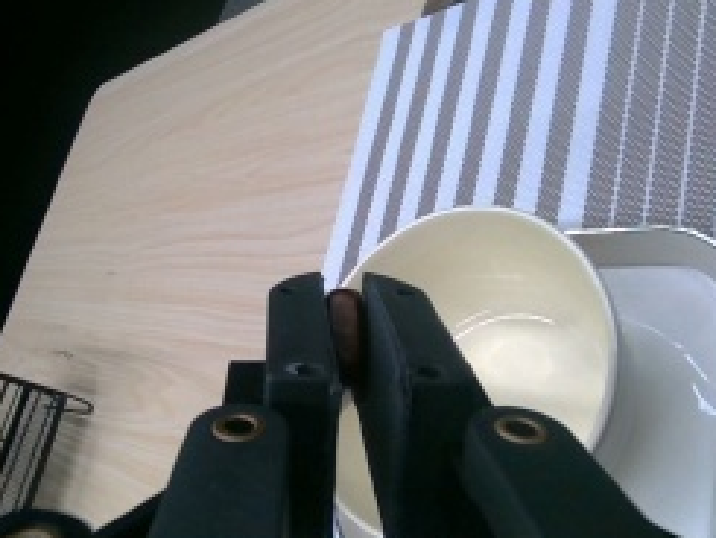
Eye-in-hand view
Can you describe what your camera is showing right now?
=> I'm looking down at a light wooden table, with my black gripper jaws closed around a small dark brown object near the rim of a cream bowl. A white tray sits at the right, and a striped grey and white mat lies behind it. Part of a black wire basket shows at the left edge.
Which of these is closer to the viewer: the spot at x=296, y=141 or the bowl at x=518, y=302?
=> bowl at x=518, y=302
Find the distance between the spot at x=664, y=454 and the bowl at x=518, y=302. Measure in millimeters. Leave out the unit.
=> 74
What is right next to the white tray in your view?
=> The cream bowl is right next to the white tray.
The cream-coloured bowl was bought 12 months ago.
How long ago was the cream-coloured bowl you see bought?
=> 12 months ago
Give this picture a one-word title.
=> Tabletop
